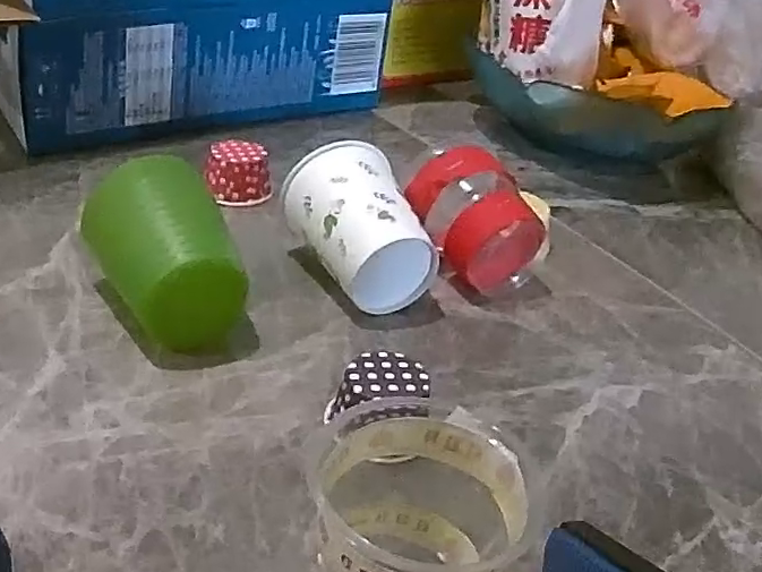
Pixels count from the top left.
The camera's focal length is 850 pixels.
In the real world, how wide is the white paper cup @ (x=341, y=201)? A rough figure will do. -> 5 cm
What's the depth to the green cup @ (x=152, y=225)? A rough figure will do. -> 40 cm
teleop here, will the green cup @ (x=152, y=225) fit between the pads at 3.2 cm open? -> nope
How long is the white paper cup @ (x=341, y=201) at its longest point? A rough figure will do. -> 10 cm
